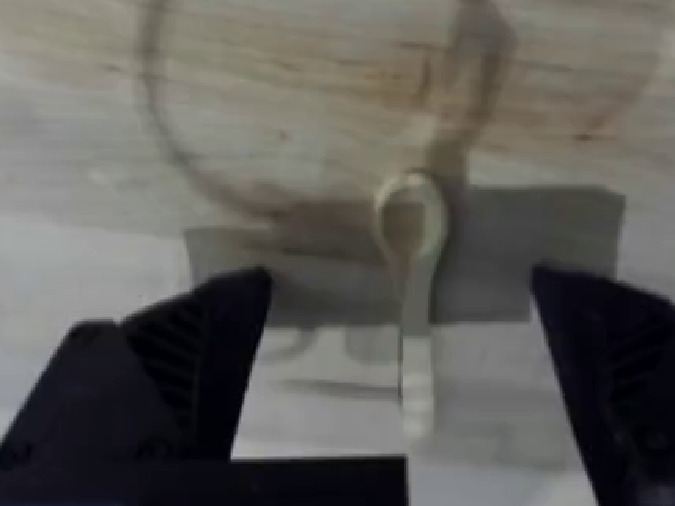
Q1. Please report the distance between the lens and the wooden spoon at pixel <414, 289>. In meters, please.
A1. ~0.205 m

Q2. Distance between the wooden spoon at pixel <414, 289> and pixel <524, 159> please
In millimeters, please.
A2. ~60 mm

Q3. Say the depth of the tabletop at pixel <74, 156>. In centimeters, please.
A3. ~19.6 cm

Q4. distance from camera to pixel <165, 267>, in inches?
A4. ~8.4 in

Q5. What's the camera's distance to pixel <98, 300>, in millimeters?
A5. ~223 mm

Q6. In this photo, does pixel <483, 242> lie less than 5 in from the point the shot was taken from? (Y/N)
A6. N

